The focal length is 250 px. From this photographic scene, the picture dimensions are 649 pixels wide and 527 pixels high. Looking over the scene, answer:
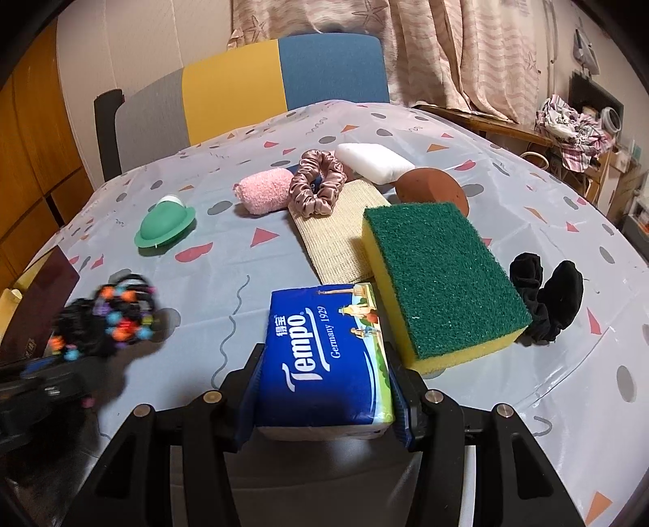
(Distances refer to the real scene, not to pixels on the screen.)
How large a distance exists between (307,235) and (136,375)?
157 millimetres

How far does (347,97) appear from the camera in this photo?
0.70 m

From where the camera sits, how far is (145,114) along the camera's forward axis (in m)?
0.62

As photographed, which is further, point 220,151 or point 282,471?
point 220,151

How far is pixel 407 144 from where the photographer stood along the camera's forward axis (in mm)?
322

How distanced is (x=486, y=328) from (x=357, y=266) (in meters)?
0.09

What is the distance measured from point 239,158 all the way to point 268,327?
429 mm

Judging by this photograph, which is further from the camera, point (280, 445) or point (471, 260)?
point (471, 260)

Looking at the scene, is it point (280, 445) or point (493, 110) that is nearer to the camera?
point (280, 445)

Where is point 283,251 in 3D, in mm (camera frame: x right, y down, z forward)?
(-30, -25, 192)

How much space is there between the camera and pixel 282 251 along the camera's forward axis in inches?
7.51

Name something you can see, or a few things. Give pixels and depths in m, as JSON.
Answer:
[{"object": "sponge", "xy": [441, 279], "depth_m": 0.112}, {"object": "table", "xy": [227, 259], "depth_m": 0.190}]

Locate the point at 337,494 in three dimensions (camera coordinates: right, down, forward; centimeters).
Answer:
(0.6, 8.6, 7.4)

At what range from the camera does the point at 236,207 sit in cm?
25.2

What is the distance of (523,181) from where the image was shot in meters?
0.26

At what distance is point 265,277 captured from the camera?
6.79 inches

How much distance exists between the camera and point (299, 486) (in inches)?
3.06

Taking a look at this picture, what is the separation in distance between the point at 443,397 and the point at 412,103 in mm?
1191
